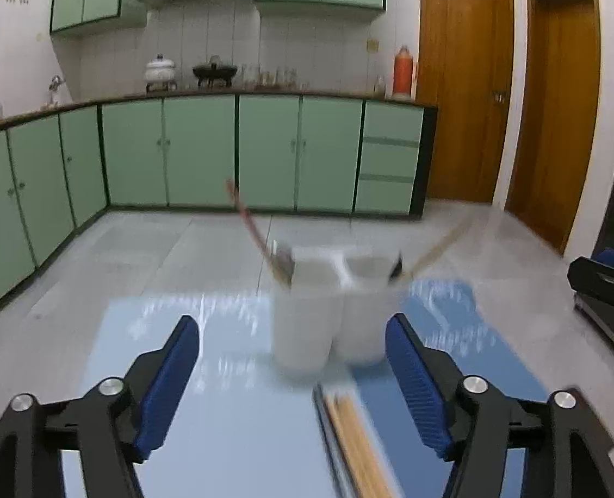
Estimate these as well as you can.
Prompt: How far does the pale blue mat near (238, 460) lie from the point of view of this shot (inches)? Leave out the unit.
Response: 10.4

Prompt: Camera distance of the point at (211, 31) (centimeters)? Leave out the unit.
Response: 197.6

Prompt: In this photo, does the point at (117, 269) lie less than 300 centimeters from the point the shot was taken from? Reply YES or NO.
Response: YES.

